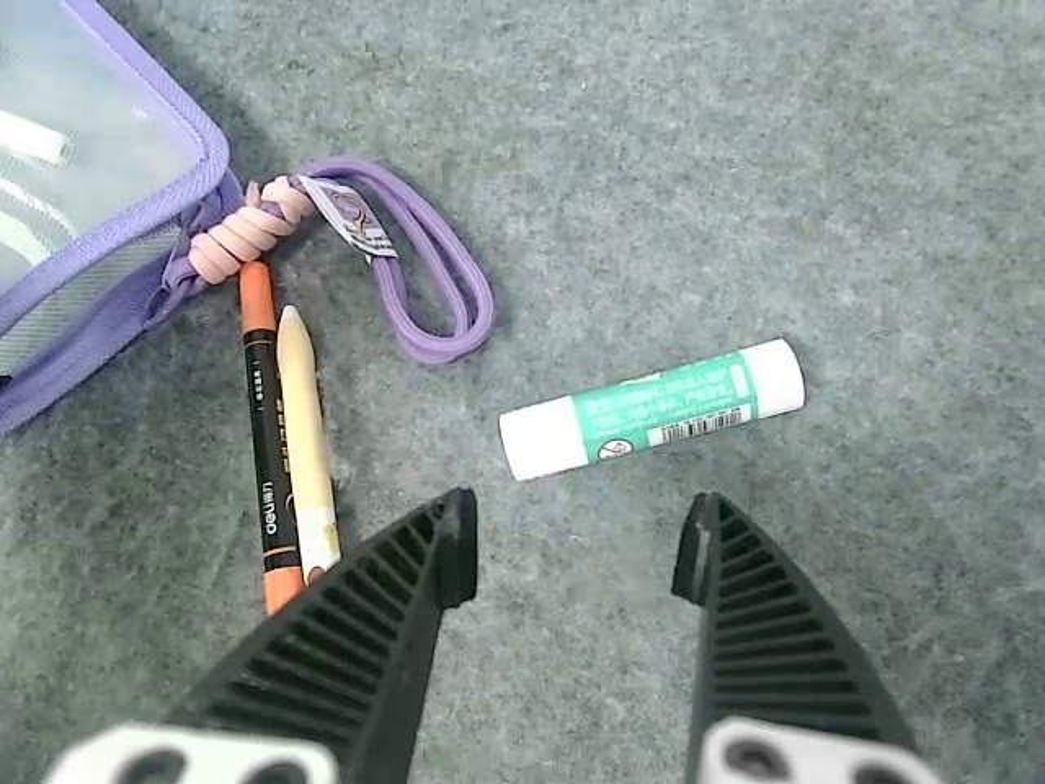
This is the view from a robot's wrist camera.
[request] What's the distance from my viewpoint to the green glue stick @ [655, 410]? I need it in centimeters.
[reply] 20.0
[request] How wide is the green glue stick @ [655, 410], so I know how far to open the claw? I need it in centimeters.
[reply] 1.9
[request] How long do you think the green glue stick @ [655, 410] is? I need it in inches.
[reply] 3.3
